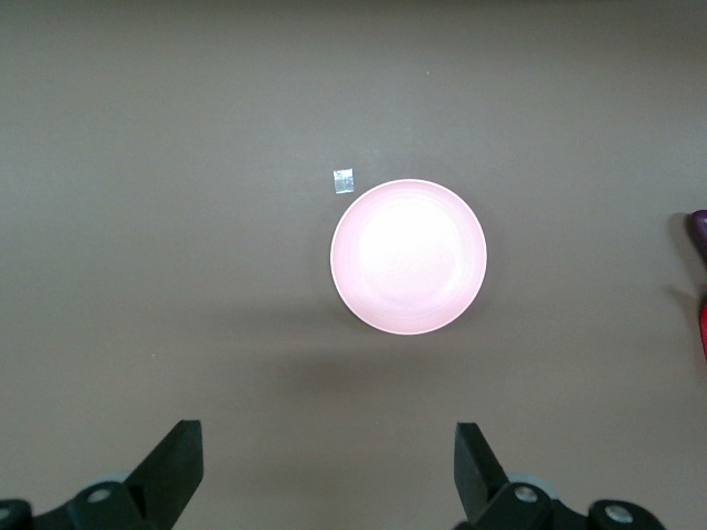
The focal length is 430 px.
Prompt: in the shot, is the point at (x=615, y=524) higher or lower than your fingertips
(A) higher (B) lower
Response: B

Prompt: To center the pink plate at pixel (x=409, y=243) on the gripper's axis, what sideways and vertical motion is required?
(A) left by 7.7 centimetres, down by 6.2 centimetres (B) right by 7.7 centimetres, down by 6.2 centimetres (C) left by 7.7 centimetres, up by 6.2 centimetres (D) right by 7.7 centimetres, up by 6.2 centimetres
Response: D

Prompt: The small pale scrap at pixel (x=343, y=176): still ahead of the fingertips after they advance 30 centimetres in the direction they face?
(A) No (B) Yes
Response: B

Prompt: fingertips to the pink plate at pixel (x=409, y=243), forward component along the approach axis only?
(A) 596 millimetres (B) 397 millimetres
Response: B

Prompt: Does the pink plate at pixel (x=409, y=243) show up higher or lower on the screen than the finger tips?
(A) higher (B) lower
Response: A

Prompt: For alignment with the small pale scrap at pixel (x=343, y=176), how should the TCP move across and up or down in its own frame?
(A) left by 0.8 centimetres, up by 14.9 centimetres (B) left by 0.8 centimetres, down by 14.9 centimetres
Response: A

